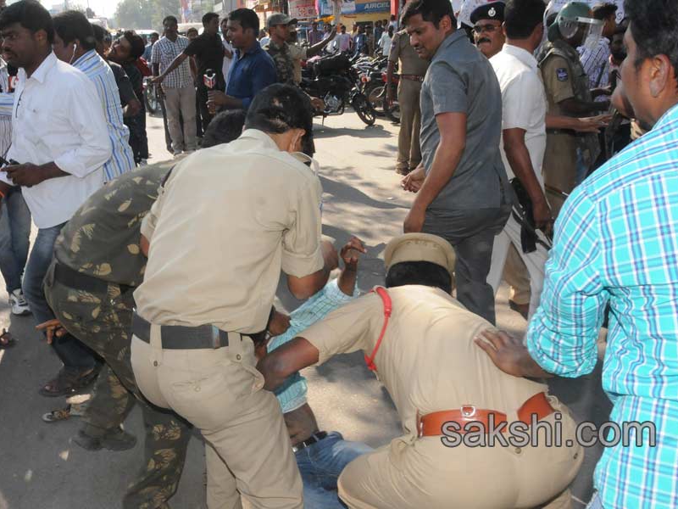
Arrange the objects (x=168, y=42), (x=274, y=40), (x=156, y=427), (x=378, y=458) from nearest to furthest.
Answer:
(x=378, y=458) < (x=156, y=427) < (x=274, y=40) < (x=168, y=42)

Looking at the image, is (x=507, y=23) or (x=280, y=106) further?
(x=507, y=23)

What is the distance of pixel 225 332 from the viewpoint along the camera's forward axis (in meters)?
1.92

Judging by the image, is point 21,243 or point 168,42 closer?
point 21,243

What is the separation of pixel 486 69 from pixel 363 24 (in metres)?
24.6

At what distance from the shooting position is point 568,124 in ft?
13.7

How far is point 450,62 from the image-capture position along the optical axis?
9.55ft

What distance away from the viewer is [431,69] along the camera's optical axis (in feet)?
9.77

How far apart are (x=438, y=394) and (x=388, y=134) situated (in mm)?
9586

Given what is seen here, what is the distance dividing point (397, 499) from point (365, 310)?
54 centimetres

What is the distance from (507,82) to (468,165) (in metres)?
0.62

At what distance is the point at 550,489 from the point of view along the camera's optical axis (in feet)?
6.01

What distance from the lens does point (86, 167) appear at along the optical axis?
3296mm

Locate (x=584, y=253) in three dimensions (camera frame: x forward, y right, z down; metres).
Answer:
(1.20, 0.44, 0.00)

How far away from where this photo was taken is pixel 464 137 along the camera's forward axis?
2949 millimetres

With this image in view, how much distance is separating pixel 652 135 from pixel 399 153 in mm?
7060

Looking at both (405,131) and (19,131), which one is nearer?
(19,131)

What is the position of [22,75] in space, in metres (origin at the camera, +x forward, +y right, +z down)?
(3.52, -1.70, -0.96)

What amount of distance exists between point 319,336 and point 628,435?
98cm

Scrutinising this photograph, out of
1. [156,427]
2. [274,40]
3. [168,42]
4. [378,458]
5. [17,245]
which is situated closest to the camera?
[378,458]

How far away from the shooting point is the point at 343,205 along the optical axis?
7.00 metres

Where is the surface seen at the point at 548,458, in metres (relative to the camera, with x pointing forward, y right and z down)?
(1.79, 0.56, 0.54)

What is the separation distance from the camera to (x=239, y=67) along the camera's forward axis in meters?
5.58
